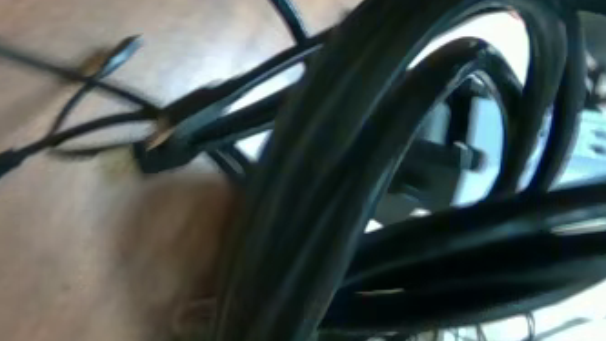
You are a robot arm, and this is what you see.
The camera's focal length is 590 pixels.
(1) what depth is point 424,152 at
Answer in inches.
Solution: 13.7 in
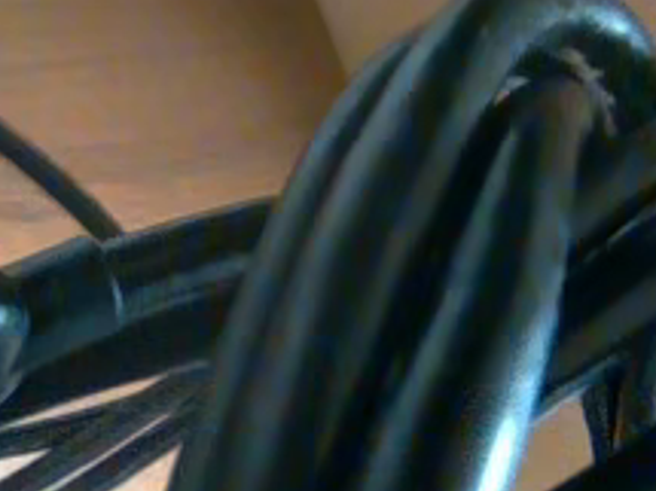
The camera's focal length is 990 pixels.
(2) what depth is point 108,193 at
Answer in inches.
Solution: 23.5 in
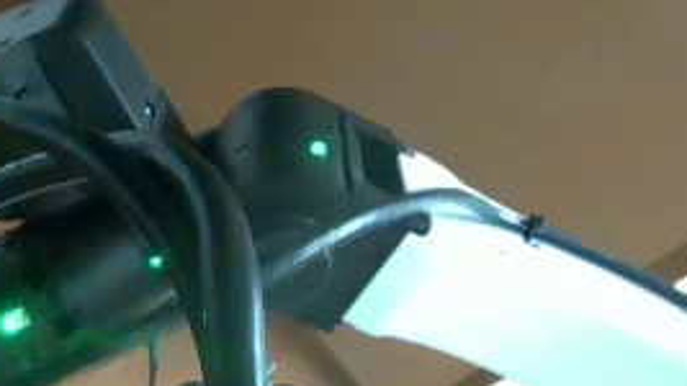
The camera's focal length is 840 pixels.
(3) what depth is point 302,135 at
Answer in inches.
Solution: 11.9 in
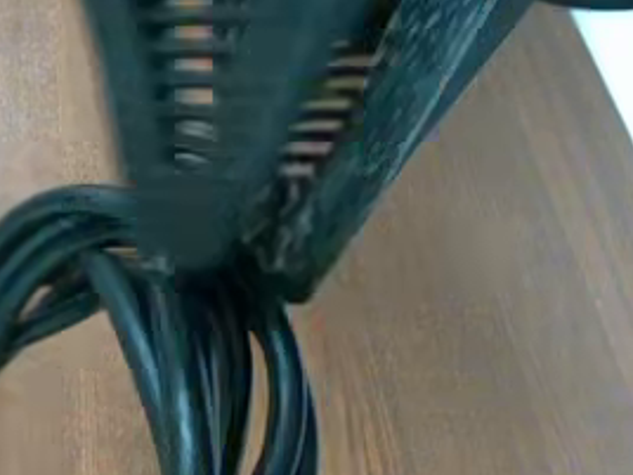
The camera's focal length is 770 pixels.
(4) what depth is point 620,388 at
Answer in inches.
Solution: 25.4 in
